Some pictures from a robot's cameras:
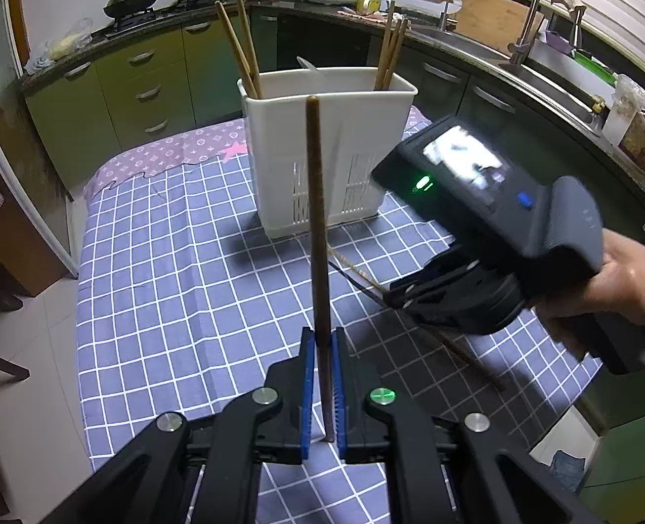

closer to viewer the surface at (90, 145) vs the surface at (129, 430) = The surface at (129, 430)
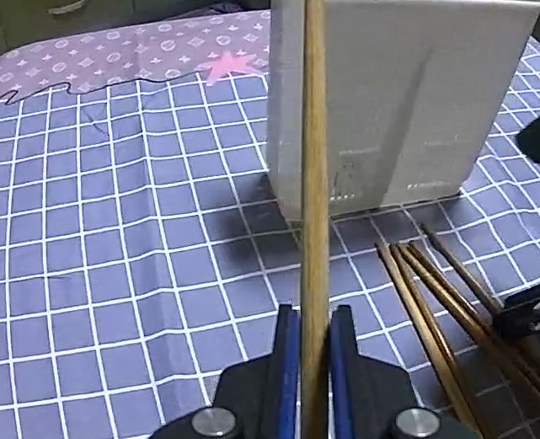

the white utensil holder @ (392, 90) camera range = 26.0 centimetres
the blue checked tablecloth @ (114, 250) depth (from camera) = 31.1 centimetres
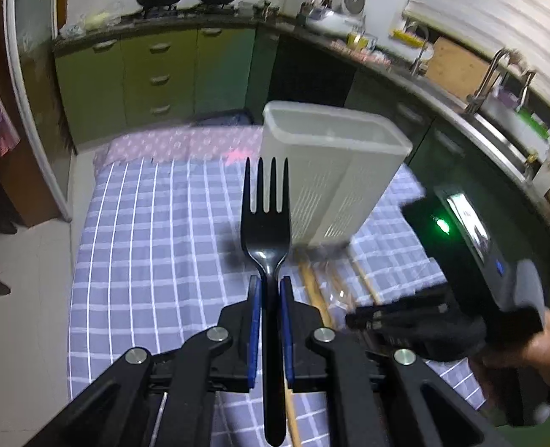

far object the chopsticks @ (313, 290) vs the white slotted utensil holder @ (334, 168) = The chopsticks
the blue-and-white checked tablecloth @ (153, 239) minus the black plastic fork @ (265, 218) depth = 15.0 centimetres
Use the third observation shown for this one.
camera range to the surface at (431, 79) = 101.6 centimetres
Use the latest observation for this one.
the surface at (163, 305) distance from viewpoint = 24.4 centimetres
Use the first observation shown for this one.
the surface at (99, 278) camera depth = 27.2 centimetres
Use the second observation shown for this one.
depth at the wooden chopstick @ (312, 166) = 14.9 centimetres
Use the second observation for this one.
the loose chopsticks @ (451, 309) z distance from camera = 29.3 centimetres
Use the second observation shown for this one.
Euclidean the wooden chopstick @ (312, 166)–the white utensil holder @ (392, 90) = 13.2 centimetres
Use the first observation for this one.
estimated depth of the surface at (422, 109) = 88.5 centimetres
